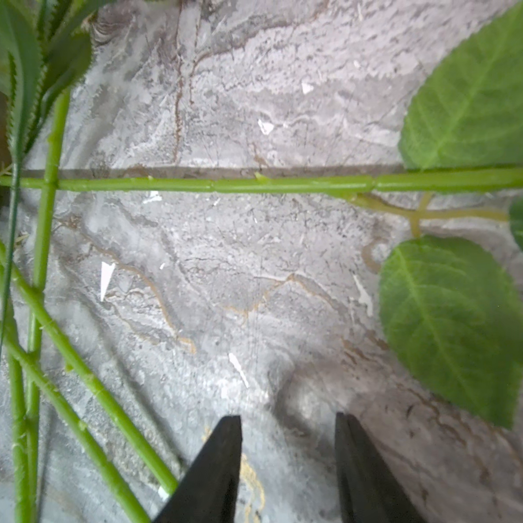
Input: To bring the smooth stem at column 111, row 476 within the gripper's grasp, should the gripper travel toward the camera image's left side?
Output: yes
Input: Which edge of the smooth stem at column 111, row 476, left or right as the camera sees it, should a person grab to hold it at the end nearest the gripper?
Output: right
